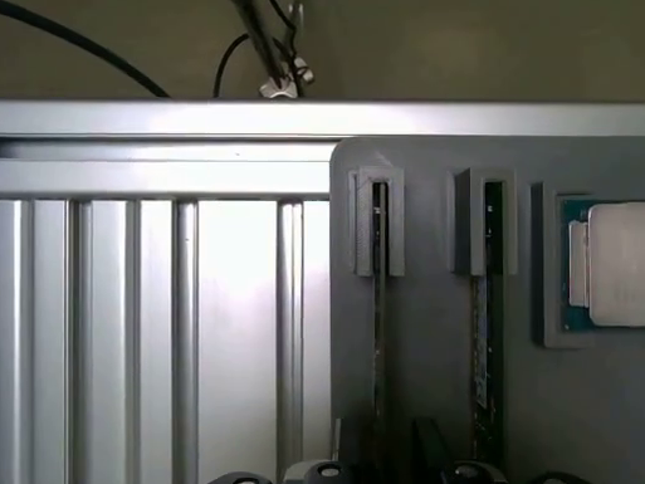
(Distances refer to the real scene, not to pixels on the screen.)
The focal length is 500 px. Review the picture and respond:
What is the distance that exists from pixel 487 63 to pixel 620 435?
1011 millimetres

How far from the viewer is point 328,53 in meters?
1.05

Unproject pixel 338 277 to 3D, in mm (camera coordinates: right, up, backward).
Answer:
(6, -13, -179)

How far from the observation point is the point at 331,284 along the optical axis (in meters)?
0.18

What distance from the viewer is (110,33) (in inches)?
42.00

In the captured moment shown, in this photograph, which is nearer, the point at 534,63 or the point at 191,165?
the point at 191,165

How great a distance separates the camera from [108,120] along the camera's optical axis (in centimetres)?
19.1

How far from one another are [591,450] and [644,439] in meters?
0.02

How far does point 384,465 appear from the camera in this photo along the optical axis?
169mm

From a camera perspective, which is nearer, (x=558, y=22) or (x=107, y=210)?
(x=107, y=210)

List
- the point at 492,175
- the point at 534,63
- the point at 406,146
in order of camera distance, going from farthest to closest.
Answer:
the point at 534,63 → the point at 406,146 → the point at 492,175

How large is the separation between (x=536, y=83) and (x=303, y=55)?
50.2cm

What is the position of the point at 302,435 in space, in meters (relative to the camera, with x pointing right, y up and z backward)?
(-0.008, -0.074, -0.188)

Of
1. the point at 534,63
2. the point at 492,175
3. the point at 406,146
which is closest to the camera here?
the point at 492,175

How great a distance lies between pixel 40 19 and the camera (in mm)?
318

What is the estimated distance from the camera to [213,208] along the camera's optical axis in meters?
0.19

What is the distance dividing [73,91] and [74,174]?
1016 millimetres

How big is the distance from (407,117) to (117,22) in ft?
3.56

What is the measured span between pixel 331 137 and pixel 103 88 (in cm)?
102.8

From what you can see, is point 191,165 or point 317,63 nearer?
point 191,165

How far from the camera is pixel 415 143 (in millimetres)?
178

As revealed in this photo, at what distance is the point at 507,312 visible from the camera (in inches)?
6.87

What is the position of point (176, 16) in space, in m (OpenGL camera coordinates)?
(-0.309, 0.478, -1.062)
